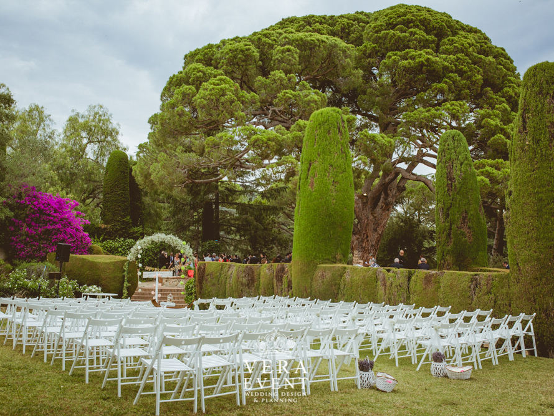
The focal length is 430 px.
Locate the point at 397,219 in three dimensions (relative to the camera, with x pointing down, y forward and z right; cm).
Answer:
(68, 2453, 693)

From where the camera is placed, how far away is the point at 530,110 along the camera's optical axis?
24.4 feet

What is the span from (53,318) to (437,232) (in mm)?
7943

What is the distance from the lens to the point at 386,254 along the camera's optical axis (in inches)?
936

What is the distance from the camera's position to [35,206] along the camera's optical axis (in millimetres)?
14224

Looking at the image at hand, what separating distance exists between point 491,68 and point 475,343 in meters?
17.4

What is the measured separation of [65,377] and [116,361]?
1.07 m

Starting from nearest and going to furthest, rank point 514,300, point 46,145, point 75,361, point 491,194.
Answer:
point 75,361 → point 514,300 → point 491,194 → point 46,145

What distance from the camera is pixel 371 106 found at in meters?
20.9

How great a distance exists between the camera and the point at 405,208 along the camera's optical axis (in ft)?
80.3

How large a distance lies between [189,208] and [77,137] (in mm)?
7680

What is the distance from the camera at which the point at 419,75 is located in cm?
1917

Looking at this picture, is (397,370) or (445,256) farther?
(445,256)

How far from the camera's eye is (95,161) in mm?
25788

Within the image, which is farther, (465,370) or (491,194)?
(491,194)

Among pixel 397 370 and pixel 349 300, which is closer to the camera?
pixel 397 370

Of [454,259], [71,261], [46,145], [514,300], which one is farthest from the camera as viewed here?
[46,145]

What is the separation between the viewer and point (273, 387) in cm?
403

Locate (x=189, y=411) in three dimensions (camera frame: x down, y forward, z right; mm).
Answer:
(1714, 3590, -736)

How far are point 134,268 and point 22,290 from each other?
478 cm

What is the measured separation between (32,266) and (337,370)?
37.0ft

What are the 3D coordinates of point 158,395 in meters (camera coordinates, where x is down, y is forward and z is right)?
(1.49, 3.38, -0.94)

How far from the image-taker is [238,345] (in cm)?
388
